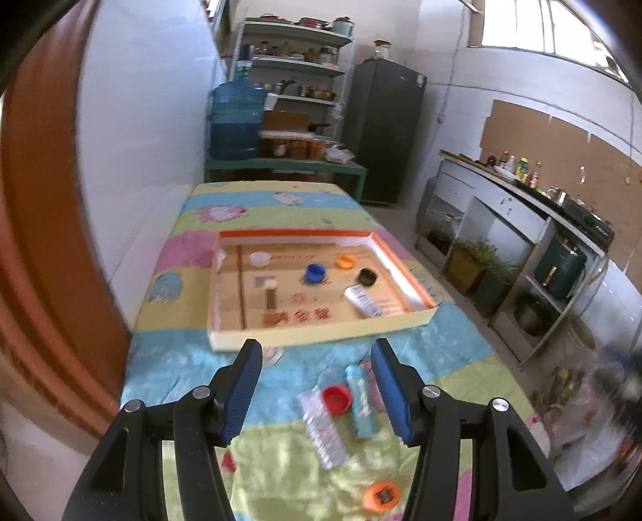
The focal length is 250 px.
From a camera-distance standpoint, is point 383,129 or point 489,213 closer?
point 489,213

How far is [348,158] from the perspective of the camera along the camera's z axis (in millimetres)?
1189

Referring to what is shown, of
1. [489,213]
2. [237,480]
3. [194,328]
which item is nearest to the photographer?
[237,480]

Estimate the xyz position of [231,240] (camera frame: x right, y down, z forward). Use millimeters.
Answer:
(-155, -71, 414)

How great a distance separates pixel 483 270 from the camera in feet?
3.929

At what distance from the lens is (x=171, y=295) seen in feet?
0.992

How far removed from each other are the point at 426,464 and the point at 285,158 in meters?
1.253

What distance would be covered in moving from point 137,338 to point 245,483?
209 millimetres

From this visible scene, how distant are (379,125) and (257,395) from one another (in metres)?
2.300

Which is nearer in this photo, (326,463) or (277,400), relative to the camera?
(326,463)

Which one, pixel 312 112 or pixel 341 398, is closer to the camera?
pixel 341 398

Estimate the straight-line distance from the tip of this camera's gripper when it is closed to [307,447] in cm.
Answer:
13.1

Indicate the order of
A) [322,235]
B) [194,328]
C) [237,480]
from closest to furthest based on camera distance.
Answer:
[237,480]
[194,328]
[322,235]

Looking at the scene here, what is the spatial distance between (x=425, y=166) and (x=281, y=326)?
242.0 cm

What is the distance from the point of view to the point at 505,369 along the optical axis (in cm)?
28.2

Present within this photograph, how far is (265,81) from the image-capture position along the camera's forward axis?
66.89 inches

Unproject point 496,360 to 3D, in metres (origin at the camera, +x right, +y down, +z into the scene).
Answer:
(0.279, 0.126, 0.296)

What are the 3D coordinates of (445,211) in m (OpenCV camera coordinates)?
(0.876, -0.480, 1.501)

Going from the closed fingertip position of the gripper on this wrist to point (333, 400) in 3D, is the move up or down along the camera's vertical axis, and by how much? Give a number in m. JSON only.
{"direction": "down", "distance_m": 0.086}

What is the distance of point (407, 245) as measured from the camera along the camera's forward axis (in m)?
1.777

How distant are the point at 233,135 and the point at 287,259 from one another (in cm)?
91.1

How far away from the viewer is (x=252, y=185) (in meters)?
0.731

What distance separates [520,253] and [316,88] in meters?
2.156

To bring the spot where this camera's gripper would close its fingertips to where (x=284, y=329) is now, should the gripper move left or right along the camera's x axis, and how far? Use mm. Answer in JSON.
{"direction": "left", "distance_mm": 36}

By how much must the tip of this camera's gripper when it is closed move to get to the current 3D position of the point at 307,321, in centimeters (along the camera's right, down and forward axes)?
(-1.5, 1.7, 18.1)

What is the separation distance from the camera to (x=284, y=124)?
1.067 metres

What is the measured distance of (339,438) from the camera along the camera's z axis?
0.650ft
